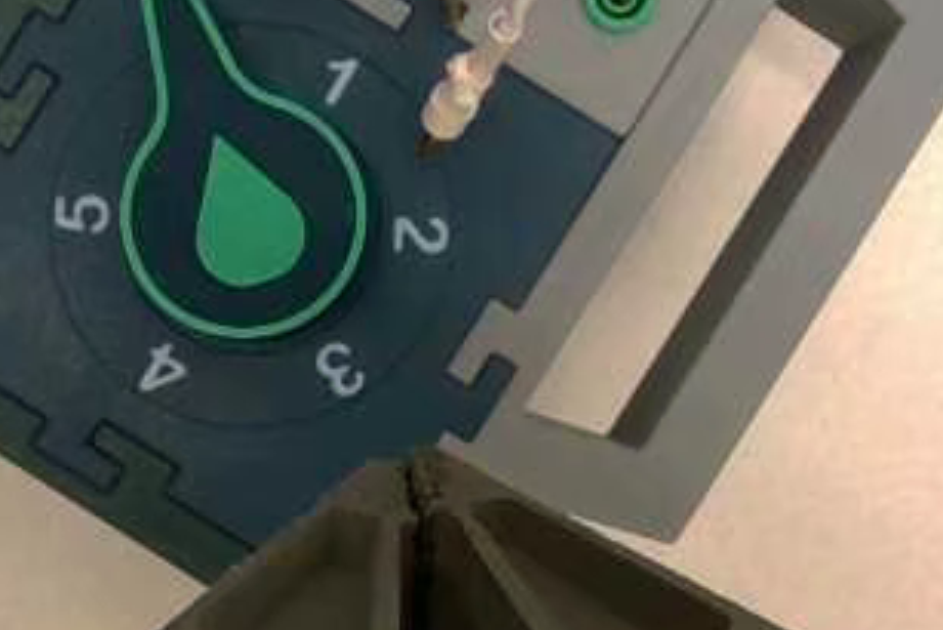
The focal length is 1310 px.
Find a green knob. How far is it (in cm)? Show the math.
Position in the image: (238, 213)
Edges: (136, 148), (362, 170)
Size in the image = sqrt((362 - 136)**2 + (170 - 148)**2) = 227 px
True size ~ 3.8 cm
Depth = focal length * true size / size in the image = 1310 * 3.8 / 227 = 21.9 cm
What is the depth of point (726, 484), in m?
0.32
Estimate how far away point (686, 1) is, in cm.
23.8
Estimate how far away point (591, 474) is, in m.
0.24
